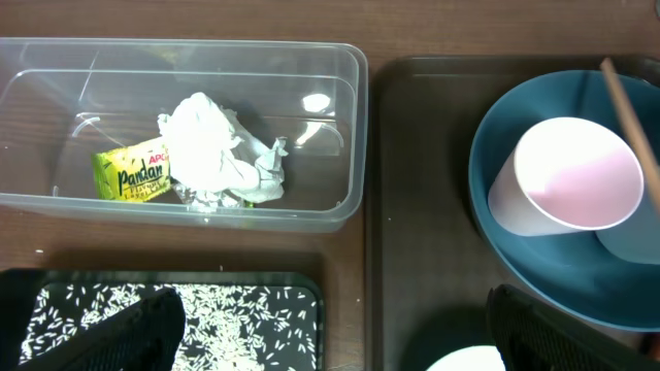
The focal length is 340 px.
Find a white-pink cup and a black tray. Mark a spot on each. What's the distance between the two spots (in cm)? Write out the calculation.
White-pink cup: pixel (567, 189), depth ~ 26.0 cm
Black tray: pixel (434, 267), depth ~ 28.1 cm
Difference in the image plane ~ 11.8 cm
Depth difference = 28.1 - 26.0 = 2.1 cm
Straight-line distance = sqrt(difference in the image plane**2 + depth difference**2) = sqrt(11.8**2 + 2.1**2) = 12.0 cm
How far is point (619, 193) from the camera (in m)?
0.214
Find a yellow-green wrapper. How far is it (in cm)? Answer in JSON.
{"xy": [131, 168], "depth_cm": 30.8}
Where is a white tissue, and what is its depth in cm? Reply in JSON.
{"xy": [221, 160], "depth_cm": 25.3}
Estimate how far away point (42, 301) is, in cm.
28.7
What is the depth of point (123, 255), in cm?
30.2
